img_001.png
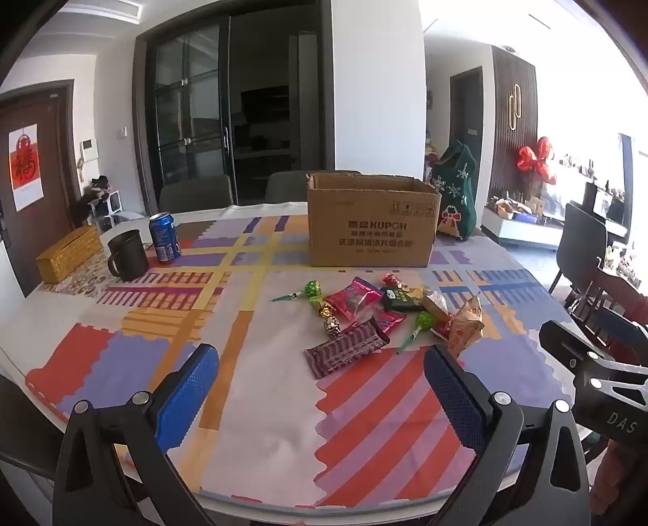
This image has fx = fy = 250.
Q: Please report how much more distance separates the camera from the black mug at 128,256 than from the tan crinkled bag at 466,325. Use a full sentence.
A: The black mug at 128,256 is more remote from the camera than the tan crinkled bag at 466,325 by 171mm.
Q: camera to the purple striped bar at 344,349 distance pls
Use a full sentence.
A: From the viewpoint of this photo, the purple striped bar at 344,349 is 277mm away.
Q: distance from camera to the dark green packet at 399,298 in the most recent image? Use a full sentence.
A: The depth at the dark green packet at 399,298 in the most recent image is 352mm.
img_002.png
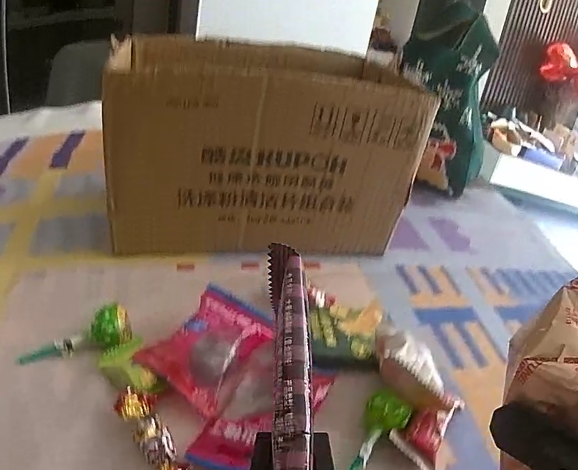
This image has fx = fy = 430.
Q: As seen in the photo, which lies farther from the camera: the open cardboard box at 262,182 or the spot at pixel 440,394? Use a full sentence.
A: Of the pair the open cardboard box at 262,182 and the spot at pixel 440,394, the one farther out is the open cardboard box at 262,182.
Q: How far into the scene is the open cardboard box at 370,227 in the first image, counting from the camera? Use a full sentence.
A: The depth at the open cardboard box at 370,227 in the first image is 415mm.
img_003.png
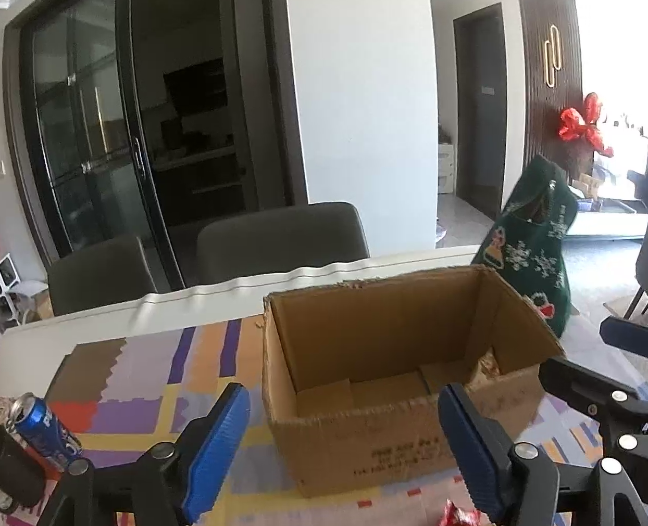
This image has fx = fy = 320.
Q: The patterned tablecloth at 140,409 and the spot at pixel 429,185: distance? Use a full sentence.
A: The patterned tablecloth at 140,409 and the spot at pixel 429,185 sit about 1400mm from each other.
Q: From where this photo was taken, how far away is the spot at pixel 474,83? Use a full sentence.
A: The range from the camera to the spot at pixel 474,83 is 2776mm.
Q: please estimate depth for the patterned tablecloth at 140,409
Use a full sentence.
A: Measured from the camera, the patterned tablecloth at 140,409 is 365mm away.
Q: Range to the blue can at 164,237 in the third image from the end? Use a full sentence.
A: From the lens, the blue can at 164,237 in the third image from the end is about 469mm away.
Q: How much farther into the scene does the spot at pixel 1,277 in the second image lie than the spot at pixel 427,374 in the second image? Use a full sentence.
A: Relative to the camera, the spot at pixel 1,277 in the second image is deeper than the spot at pixel 427,374 in the second image by 70mm.
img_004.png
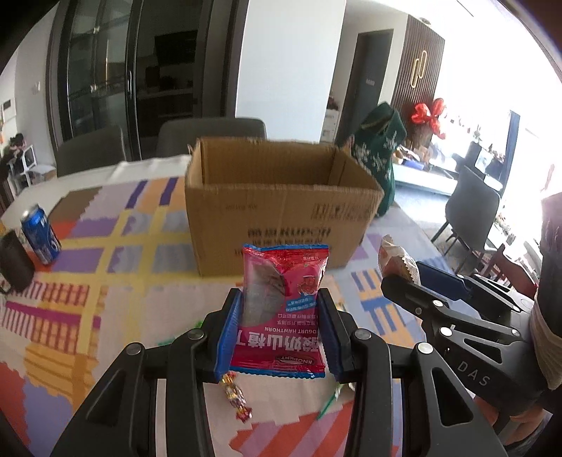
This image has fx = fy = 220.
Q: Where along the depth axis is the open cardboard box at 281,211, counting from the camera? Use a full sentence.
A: From the viewpoint of this photo, the open cardboard box at 281,211 is 230mm away.
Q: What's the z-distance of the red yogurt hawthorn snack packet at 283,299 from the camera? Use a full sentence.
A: Looking through the camera, the red yogurt hawthorn snack packet at 283,299 is about 115mm away.
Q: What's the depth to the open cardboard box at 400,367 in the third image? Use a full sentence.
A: The depth of the open cardboard box at 400,367 in the third image is 367mm.
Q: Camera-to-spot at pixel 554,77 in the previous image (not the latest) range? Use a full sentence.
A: Along the camera's viewing axis, the spot at pixel 554,77 in the previous image (not the latest) is 1704mm out.
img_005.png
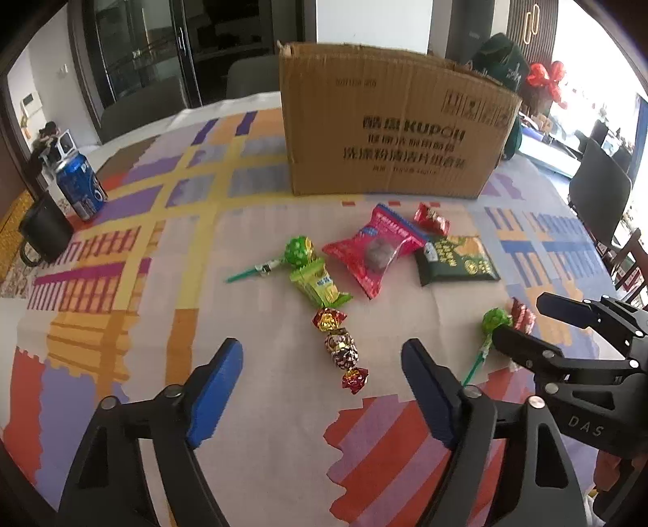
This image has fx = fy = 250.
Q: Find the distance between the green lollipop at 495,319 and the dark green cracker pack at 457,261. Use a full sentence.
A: The segment joining the green lollipop at 495,319 and the dark green cracker pack at 457,261 has a length of 63mm.
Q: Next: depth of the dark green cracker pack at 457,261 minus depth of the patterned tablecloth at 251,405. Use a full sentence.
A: Compared with the patterned tablecloth at 251,405, the dark green cracker pack at 457,261 is farther from the lens by 49mm.
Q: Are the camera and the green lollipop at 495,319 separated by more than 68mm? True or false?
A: true
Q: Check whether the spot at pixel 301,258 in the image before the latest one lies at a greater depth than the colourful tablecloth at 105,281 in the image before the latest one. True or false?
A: false
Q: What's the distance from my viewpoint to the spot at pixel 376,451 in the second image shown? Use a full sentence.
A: The spot at pixel 376,451 in the second image shown has a depth from the camera of 208mm.
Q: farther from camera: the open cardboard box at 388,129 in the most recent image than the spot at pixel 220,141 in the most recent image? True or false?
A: false
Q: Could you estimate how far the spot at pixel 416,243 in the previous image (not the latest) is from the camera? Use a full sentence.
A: The depth at the spot at pixel 416,243 in the previous image (not the latest) is 420mm.
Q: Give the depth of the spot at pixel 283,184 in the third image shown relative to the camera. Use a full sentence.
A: From the lens, the spot at pixel 283,184 in the third image shown is about 1428mm away.
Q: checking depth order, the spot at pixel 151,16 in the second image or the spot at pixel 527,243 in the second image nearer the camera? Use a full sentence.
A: Measured from the camera, the closer of the spot at pixel 151,16 in the second image and the spot at pixel 527,243 in the second image is the spot at pixel 527,243 in the second image.
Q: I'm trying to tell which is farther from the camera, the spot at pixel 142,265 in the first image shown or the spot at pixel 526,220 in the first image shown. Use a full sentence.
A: From the camera's viewpoint, the farther of the spot at pixel 142,265 in the first image shown and the spot at pixel 526,220 in the first image shown is the spot at pixel 526,220 in the first image shown.
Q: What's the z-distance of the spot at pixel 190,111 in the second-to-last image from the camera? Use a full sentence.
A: The depth at the spot at pixel 190,111 in the second-to-last image is 2594mm.
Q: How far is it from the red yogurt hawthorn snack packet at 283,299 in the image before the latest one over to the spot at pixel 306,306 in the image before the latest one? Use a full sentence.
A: The segment joining the red yogurt hawthorn snack packet at 283,299 in the image before the latest one and the spot at pixel 306,306 in the image before the latest one has a length of 13mm.
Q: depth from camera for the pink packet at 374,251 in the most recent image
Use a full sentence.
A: In camera coordinates, the pink packet at 374,251 in the most recent image has a depth of 191mm.
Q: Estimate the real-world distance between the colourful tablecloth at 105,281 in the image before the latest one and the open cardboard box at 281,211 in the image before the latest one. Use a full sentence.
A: The colourful tablecloth at 105,281 in the image before the latest one and the open cardboard box at 281,211 in the image before the latest one sit about 288mm from each other.
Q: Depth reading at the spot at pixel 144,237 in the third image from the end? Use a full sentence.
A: The depth at the spot at pixel 144,237 in the third image from the end is 1485mm.
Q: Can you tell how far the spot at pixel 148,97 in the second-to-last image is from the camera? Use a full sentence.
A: As far as I can tell, the spot at pixel 148,97 in the second-to-last image is 2248mm from the camera.
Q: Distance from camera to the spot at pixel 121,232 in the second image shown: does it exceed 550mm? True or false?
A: false
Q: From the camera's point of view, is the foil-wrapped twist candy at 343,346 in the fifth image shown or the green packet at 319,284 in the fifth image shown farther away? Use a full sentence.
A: Between the green packet at 319,284 in the fifth image shown and the foil-wrapped twist candy at 343,346 in the fifth image shown, the greater distance from the camera belongs to the green packet.
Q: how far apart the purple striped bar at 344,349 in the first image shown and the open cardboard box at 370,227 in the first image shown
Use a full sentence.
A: The distance separating the purple striped bar at 344,349 in the first image shown and the open cardboard box at 370,227 in the first image shown is roughly 225mm.
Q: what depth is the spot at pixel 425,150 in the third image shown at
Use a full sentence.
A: The distance from the camera to the spot at pixel 425,150 in the third image shown comes out to 1325mm.
